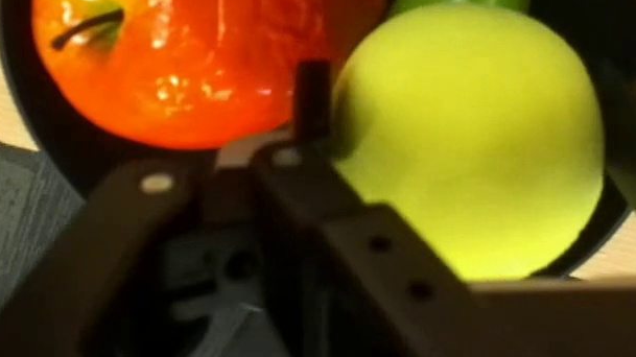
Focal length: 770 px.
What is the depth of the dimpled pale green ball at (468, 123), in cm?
15.7
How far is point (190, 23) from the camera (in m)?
0.17
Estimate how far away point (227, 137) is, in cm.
18.2
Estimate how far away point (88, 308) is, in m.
0.09
